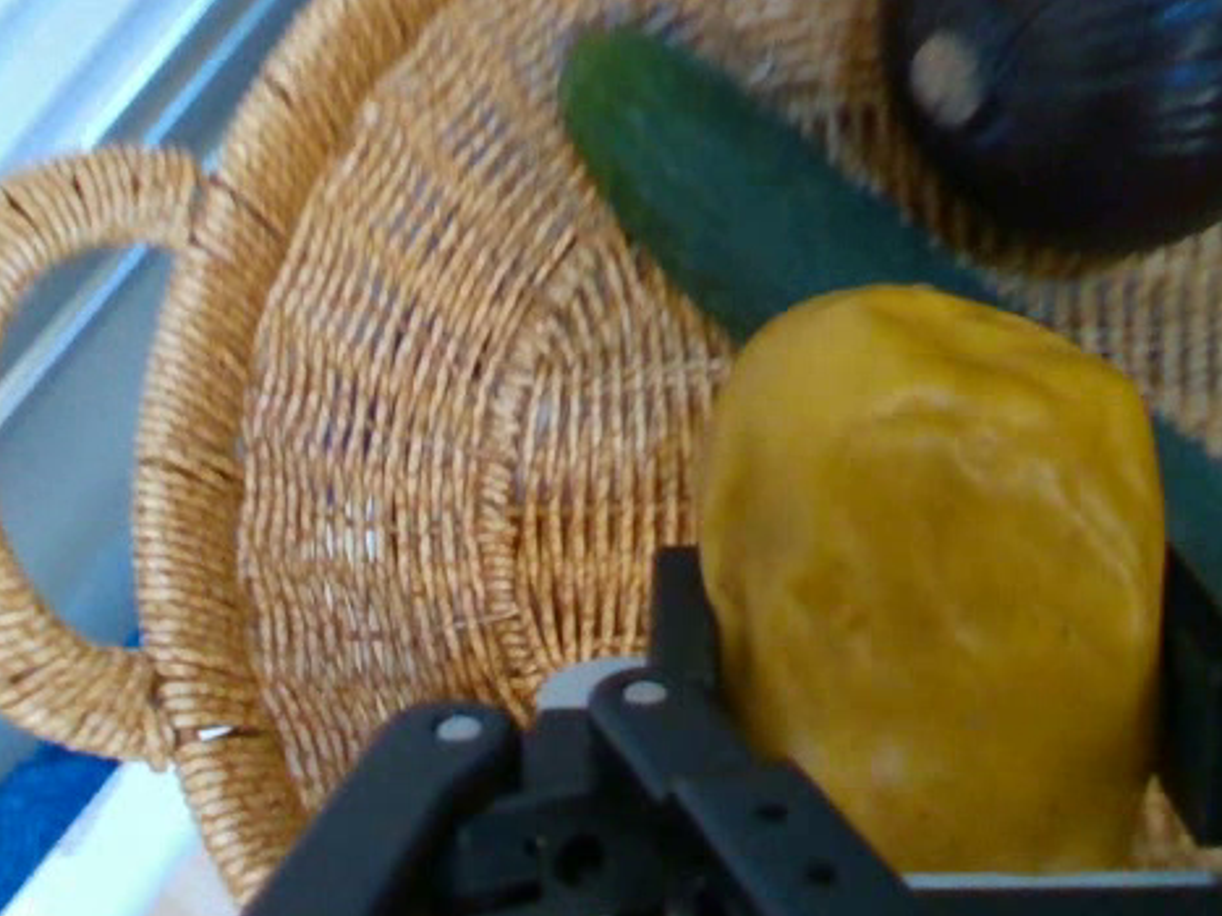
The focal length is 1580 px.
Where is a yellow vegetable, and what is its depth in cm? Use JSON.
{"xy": [930, 498], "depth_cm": 15.1}
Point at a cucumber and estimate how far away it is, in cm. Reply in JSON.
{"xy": [710, 181], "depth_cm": 29.7}
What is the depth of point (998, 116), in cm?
26.8
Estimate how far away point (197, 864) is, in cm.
34.1
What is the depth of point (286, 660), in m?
0.296
